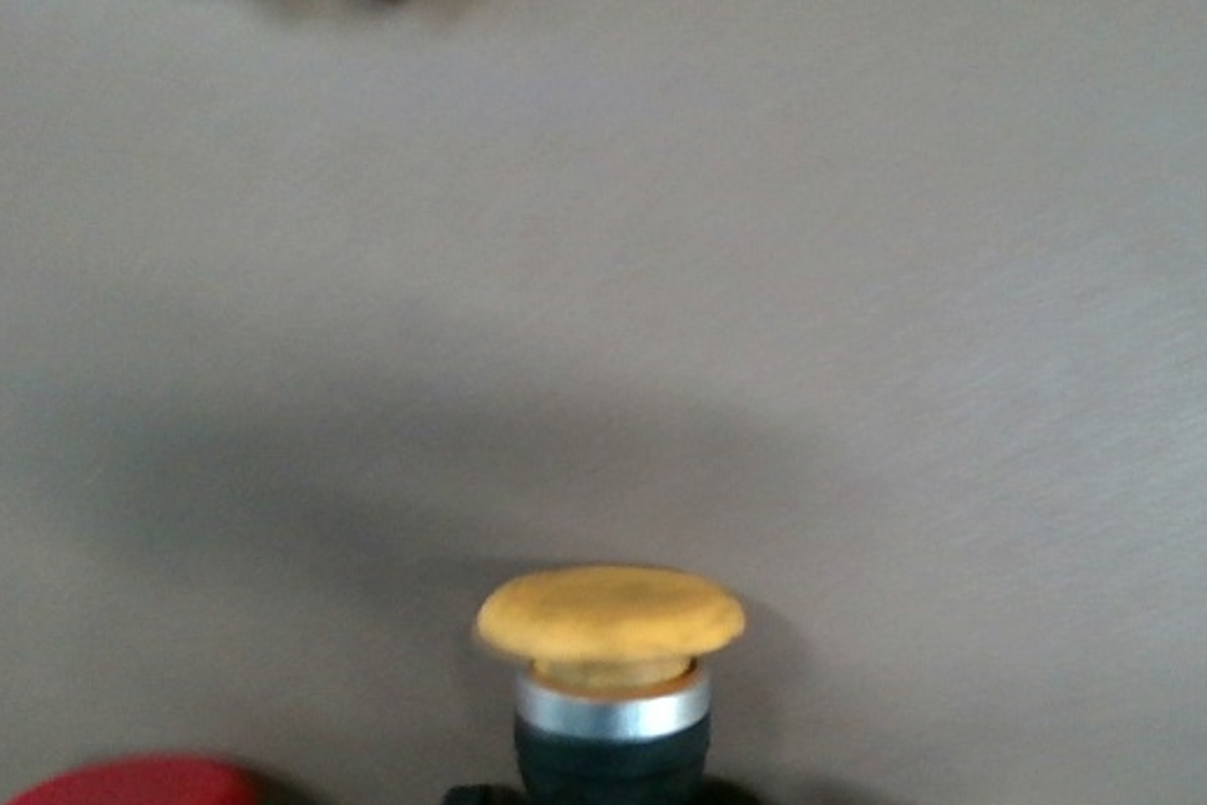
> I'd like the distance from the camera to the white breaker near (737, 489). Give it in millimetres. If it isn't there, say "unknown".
unknown
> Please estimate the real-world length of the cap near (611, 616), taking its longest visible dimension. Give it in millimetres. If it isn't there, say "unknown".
41
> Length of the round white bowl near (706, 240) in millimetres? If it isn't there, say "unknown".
unknown
